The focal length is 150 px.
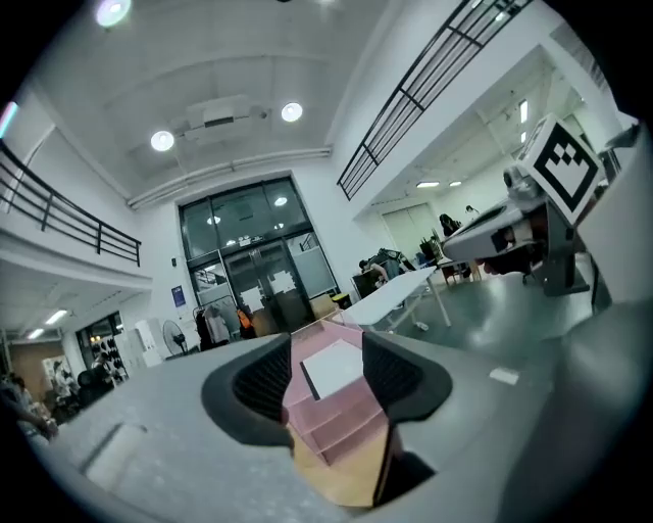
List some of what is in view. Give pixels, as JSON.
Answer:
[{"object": "notebook", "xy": [335, 368]}, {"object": "organizer", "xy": [337, 419]}]

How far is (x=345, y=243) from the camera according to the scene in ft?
14.237

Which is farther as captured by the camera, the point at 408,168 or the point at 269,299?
the point at 269,299

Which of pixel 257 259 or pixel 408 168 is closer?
pixel 408 168

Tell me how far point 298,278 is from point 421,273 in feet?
9.847

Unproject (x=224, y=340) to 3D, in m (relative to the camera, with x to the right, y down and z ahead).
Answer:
(-2.411, 1.954, 3.053)

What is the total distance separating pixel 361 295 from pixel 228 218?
4.104 meters

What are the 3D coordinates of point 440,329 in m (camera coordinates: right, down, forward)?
(1.396, 0.856, 1.525)

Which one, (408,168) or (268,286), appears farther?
(268,286)

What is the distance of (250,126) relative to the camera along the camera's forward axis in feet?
9.258

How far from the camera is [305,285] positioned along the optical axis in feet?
13.194

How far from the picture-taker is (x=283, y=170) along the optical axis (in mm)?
4248

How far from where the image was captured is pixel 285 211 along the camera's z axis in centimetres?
433.6

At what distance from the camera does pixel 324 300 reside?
357.5 centimetres

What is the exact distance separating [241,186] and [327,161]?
294.5 cm

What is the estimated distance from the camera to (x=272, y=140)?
3.562 meters

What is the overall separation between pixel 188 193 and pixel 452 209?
30.549 feet

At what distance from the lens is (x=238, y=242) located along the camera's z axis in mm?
3605
